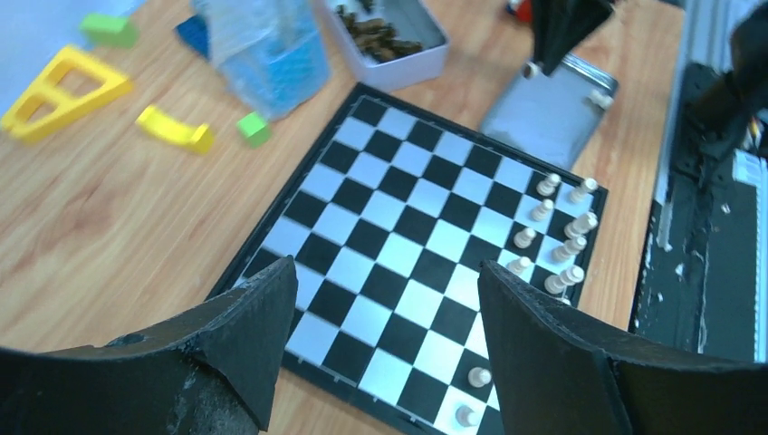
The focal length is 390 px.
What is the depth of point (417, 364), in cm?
34.5
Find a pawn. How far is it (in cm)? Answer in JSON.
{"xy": [545, 207], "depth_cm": 39.2}
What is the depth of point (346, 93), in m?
0.49
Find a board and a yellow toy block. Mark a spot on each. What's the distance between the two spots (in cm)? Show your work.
Board: at (408, 197), depth ≈ 41.2 cm
Yellow toy block: at (43, 92), depth ≈ 43.7 cm
Difference across the image ≈ 42.8 cm
Depth difference = 43.7 − 41.2 = 2.5 cm
Straight-line distance = √(difference across the image² + depth difference²) = √(42.8² + 2.5²) = 42.9 cm
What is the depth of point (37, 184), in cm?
41.0
